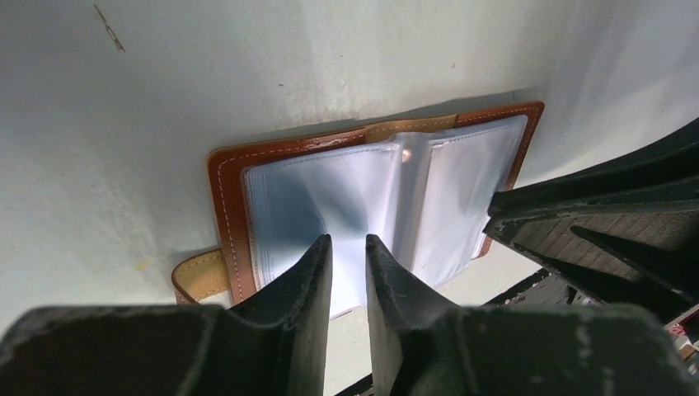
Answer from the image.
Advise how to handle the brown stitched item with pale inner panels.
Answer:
Grip it gently by its firmer brown edge so the thin inner panels don't crease or tear.
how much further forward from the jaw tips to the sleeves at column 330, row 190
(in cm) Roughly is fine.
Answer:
Around 1 cm
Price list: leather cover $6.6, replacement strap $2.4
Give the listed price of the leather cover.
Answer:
$6.6
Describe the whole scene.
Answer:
An open brown leather wallet or cover with pale plastic-like inner panels lies on a white, slightly marked surface. Two dark gripper fingers reach in from the bottom edge, and another black, ribbed gripper-like part comes in from the right. Some dark, cluttered items are partly visible at the lower right.
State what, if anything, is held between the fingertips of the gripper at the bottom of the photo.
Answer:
Nothing is clearly held between those fingertips, which appear in front of the open wallet-like item.
